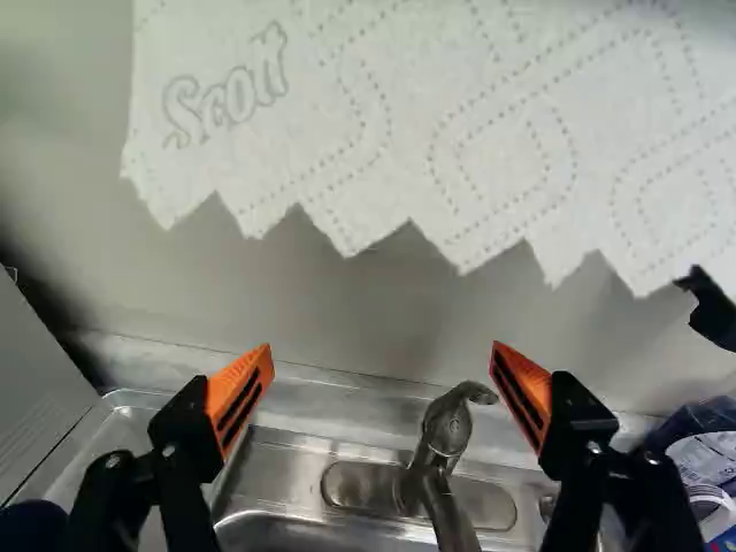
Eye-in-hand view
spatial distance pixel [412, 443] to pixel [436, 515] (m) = 0.213
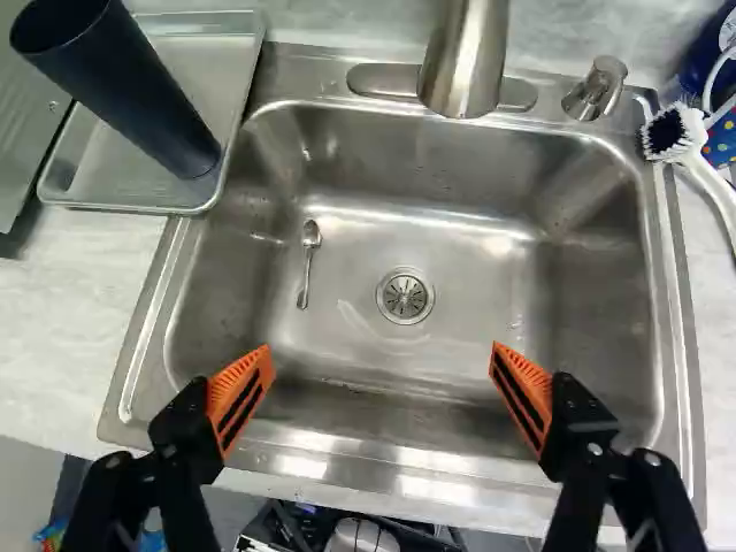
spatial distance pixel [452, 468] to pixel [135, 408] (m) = 0.329
